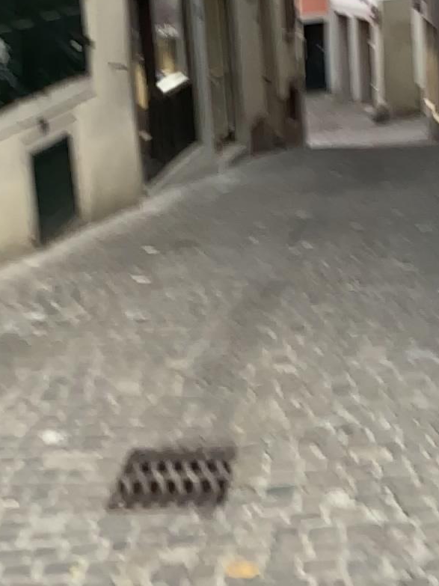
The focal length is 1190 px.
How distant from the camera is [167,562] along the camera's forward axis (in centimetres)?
331

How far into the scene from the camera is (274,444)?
410 centimetres

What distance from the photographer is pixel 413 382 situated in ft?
14.9

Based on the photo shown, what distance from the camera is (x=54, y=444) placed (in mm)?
4274

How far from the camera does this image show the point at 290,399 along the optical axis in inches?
178

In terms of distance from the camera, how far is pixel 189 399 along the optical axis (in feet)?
15.2
